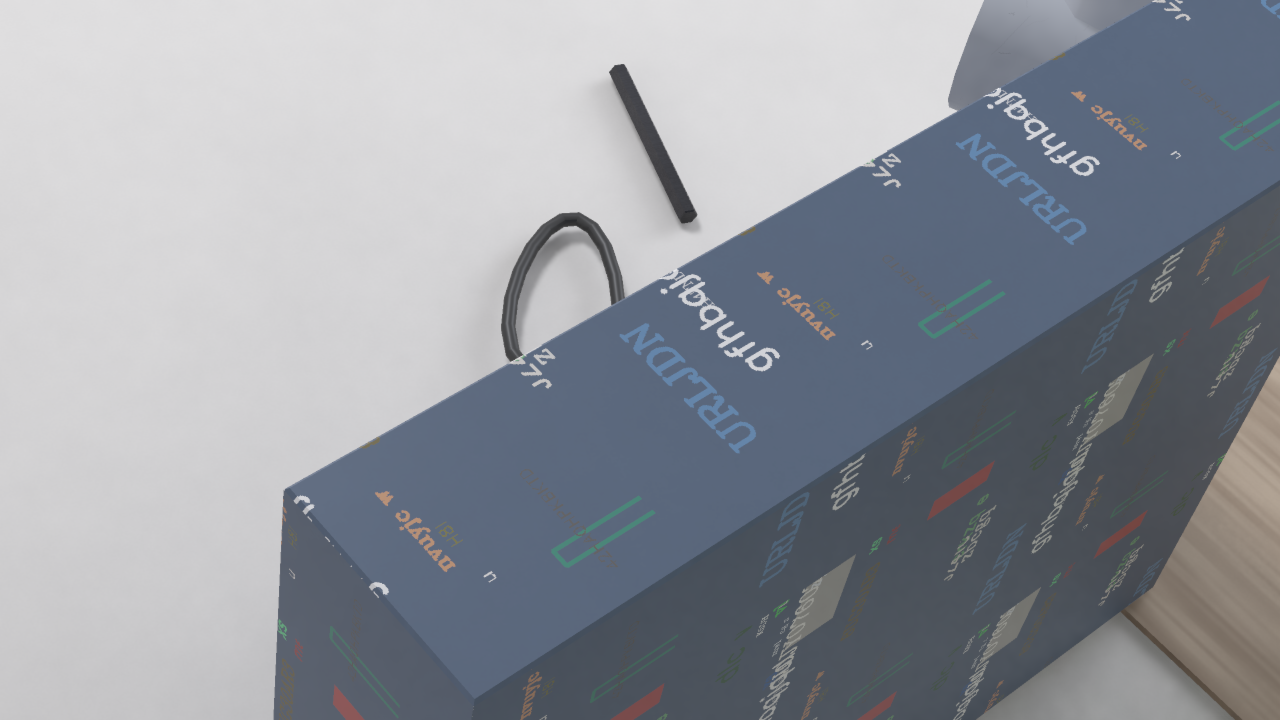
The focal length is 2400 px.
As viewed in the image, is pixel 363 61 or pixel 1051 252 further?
pixel 363 61

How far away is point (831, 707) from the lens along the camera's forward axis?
1.894 feet

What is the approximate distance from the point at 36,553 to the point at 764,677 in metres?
0.252

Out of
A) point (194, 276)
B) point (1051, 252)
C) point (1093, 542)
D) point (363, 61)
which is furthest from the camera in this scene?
point (363, 61)

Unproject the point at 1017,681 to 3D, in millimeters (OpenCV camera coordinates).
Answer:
(108, 92, 689)

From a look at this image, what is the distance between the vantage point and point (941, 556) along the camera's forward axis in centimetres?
55.4

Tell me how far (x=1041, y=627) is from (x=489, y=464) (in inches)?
10.09

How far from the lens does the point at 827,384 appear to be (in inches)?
18.93

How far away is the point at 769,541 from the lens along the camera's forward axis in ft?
1.539

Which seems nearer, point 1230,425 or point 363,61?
point 1230,425

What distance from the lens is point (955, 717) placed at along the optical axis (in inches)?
26.29

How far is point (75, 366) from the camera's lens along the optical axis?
2.376ft

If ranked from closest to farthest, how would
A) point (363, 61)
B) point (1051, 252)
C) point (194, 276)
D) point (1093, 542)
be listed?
1. point (1051, 252)
2. point (1093, 542)
3. point (194, 276)
4. point (363, 61)

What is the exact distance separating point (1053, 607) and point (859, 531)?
0.173m

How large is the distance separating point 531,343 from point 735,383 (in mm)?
282

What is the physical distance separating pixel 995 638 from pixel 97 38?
37.5 centimetres

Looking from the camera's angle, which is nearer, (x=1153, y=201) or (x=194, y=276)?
(x=1153, y=201)

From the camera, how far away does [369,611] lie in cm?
44.1

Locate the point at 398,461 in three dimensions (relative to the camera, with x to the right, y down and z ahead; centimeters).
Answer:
(-4.6, 1.9, 45.4)

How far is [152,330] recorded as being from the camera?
73.7 cm

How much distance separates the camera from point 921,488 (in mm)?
511

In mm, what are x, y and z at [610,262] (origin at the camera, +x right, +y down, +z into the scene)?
(-9, -31, 771)

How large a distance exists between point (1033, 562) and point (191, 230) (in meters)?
0.301
